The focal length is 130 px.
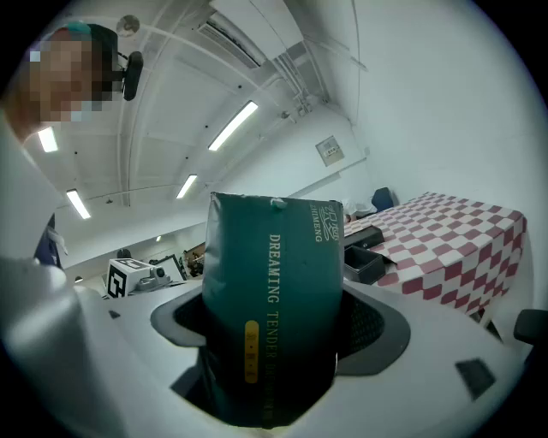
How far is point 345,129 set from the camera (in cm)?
220.3

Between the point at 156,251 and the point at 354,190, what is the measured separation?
913.4 centimetres

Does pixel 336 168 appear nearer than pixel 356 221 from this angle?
No

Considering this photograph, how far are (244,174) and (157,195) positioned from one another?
300.6cm

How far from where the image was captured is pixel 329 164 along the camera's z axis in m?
2.60

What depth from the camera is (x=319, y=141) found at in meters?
2.55

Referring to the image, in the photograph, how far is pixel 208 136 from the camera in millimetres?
2411

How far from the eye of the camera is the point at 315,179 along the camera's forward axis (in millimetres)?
2829

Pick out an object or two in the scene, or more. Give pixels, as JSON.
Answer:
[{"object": "packet", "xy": [275, 299]}]

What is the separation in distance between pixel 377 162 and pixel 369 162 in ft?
1.30

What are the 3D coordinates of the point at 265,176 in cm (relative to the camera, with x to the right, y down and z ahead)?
(-20.7, -111.6, 340.9)

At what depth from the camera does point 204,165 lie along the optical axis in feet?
10.60

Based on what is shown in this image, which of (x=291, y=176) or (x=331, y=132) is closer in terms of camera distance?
(x=331, y=132)

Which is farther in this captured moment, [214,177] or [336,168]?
[214,177]

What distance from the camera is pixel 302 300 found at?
0.271 feet

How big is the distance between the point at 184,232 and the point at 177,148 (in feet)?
18.39

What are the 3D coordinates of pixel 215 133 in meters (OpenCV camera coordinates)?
(-1.290, -1.865, 2.433)

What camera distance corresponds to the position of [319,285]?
0.277 ft
